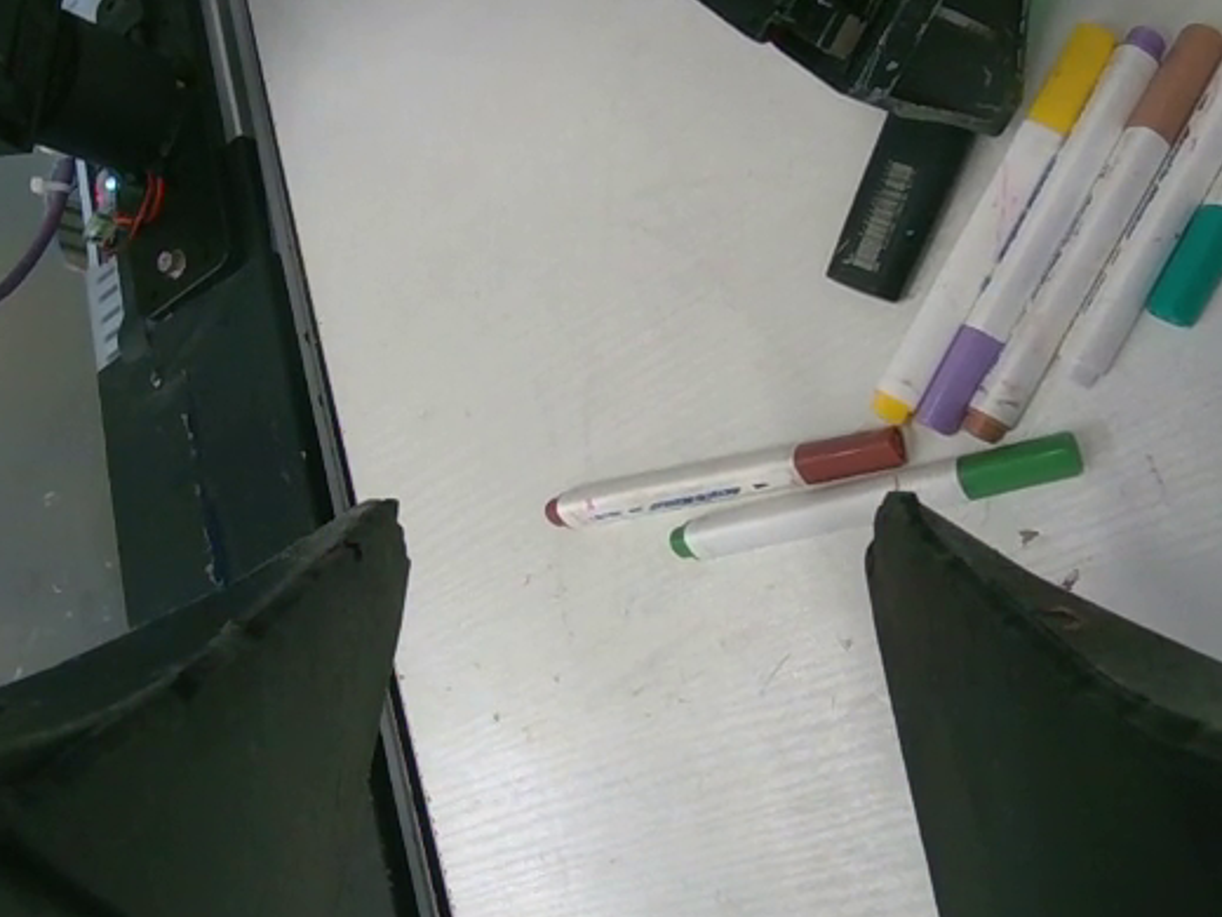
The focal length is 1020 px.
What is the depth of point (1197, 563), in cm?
25.5
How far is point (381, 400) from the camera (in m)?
0.406
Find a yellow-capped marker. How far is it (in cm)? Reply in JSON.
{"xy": [1089, 43], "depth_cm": 27.9}
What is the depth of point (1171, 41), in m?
0.275
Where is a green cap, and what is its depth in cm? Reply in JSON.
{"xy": [1213, 236], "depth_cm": 25.4}
